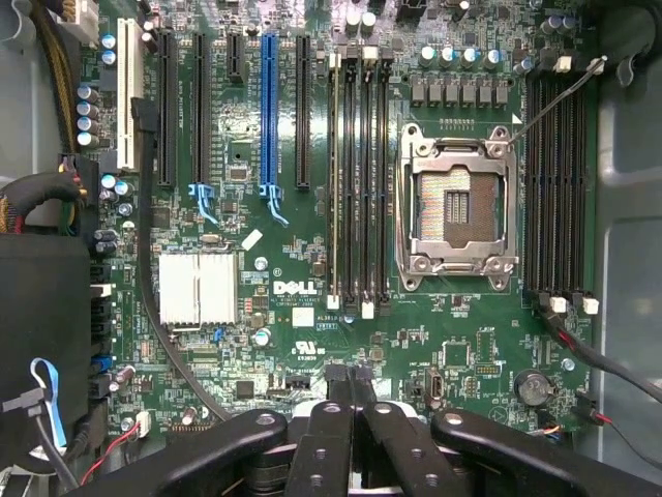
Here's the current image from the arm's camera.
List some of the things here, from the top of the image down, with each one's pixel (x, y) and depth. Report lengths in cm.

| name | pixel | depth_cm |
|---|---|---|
| cylindrical capacitor | [368, 20] | 24.3 |
| cylindrical capacitor | [549, 26] | 25.0 |
| white expansion slot | [129, 48] | 23.1 |
| black expansion slot | [303, 54] | 24.4 |
| cylindrical capacitor | [427, 55] | 24.5 |
| cylindrical capacitor | [470, 56] | 24.5 |
| cylindrical capacitor | [446, 57] | 24.5 |
| cylindrical capacitor | [491, 59] | 24.6 |
| black RAM slot | [168, 87] | 23.9 |
| black expansion slot | [201, 96] | 24.2 |
| cylindrical capacitor | [85, 109] | 23.7 |
| black cable | [144, 112] | 22.6 |
| cylindrical capacitor | [84, 123] | 23.8 |
| black expansion slot | [382, 139] | 25.1 |
| cylindrical capacitor | [85, 139] | 23.8 |
| blue expansion slot | [269, 189] | 24.1 |
| cylindrical capacitor | [124, 209] | 24.5 |
| cylindrical capacitor | [189, 415] | 24.8 |
| black cable | [64, 474] | 15.5 |

